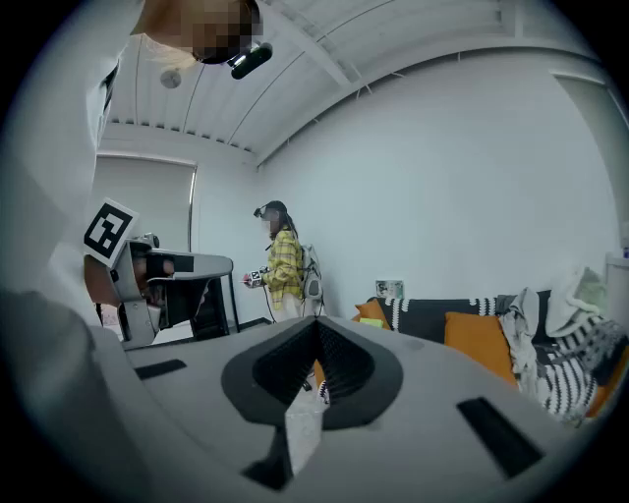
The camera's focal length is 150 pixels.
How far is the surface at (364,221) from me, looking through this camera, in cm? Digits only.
124.1
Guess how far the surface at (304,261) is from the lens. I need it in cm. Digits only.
116.0
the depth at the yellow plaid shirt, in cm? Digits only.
98.6
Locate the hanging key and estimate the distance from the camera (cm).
no hanging key in this image
